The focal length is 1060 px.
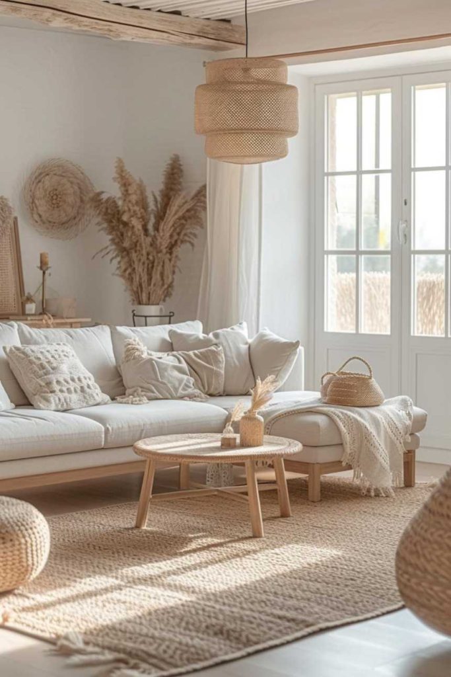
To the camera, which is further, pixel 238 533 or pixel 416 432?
pixel 416 432

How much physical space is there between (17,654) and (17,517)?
0.69m

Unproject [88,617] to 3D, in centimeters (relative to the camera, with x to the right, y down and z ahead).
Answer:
(-46, 93, 356)

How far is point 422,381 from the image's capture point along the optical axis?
6.97 metres

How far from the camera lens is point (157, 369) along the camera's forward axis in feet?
19.7

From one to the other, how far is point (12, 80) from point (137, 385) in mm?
2662

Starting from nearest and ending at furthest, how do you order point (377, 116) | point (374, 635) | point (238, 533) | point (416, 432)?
point (374, 635) < point (238, 533) < point (416, 432) < point (377, 116)

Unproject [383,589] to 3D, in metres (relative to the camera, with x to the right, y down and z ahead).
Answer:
(0.58, 0.91, 3.88)

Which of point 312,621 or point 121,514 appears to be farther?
point 121,514

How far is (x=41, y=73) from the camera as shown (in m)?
7.53

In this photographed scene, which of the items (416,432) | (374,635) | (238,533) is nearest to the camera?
(374,635)

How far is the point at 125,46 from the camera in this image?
8000mm

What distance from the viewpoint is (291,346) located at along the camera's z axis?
20.9ft

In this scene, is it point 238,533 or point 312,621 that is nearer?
point 312,621

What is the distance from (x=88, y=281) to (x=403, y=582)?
5.13 meters

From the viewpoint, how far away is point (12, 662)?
3.14m

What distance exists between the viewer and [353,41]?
6.66 metres

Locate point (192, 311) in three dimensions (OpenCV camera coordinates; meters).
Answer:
(-0.25, -0.20, 7.91)

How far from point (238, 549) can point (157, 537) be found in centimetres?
41

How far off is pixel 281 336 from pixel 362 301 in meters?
0.63

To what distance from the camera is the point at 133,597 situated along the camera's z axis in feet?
12.4

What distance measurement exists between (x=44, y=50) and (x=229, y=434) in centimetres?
382

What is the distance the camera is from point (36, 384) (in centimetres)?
554
